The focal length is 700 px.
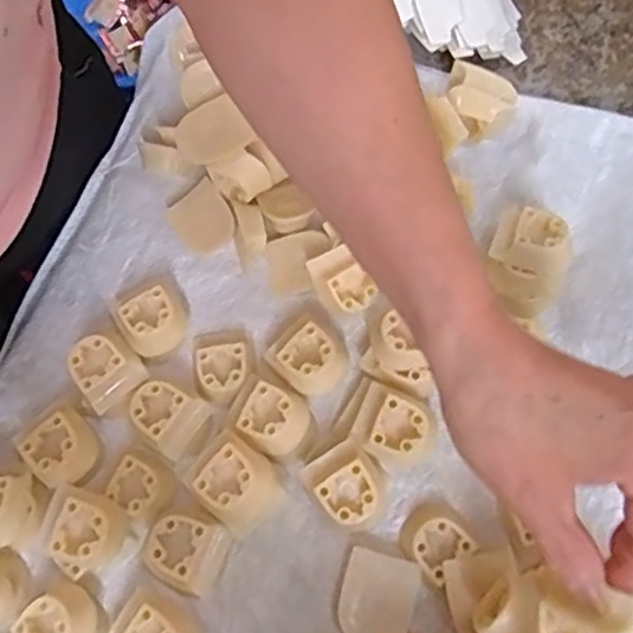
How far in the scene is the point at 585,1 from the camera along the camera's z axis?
19.97 inches

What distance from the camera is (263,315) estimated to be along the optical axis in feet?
1.498

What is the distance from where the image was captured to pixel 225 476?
388 millimetres

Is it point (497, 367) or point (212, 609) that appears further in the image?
point (212, 609)

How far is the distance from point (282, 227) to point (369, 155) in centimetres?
20.1

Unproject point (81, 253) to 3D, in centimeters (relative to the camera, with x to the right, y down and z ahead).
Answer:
(-16.0, -4.3, 47.6)

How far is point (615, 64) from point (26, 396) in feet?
1.522

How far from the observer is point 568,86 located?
487mm

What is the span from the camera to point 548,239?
40.9 centimetres

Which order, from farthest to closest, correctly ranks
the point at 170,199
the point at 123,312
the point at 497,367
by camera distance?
the point at 170,199
the point at 123,312
the point at 497,367

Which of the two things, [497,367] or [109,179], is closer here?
[497,367]

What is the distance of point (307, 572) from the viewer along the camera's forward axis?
0.409 m

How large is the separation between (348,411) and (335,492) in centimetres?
5.5

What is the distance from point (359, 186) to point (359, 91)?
36 millimetres

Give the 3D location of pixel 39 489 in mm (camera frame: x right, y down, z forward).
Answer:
(-164, 102, 425)

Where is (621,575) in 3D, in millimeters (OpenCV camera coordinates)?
(113, 95, 263)

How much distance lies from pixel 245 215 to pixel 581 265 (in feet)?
0.705

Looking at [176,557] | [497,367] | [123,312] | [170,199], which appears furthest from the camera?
[170,199]

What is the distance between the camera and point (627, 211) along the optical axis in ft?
1.421

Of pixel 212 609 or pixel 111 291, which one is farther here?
pixel 111 291

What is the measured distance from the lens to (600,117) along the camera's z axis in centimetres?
45.2

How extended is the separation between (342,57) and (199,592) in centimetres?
29.2

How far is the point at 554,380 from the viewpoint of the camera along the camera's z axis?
24.6cm
